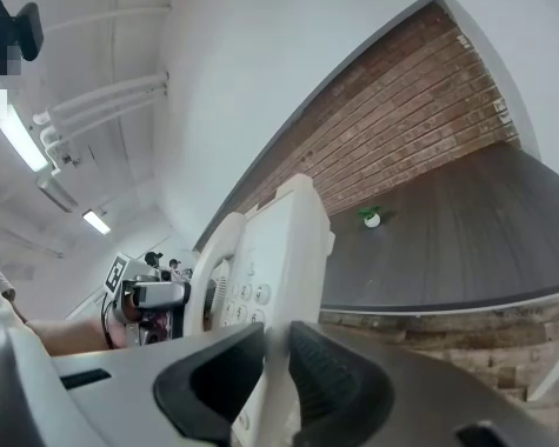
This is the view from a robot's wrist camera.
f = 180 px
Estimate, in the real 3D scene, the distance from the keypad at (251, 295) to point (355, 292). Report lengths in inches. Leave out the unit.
16.0

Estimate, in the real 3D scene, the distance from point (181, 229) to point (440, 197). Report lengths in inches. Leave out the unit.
178.6

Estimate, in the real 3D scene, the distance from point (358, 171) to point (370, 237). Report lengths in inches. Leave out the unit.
21.0

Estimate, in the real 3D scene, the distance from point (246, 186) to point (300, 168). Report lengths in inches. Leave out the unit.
27.2

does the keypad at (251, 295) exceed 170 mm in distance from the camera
No

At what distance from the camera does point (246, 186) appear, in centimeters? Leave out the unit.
175.6

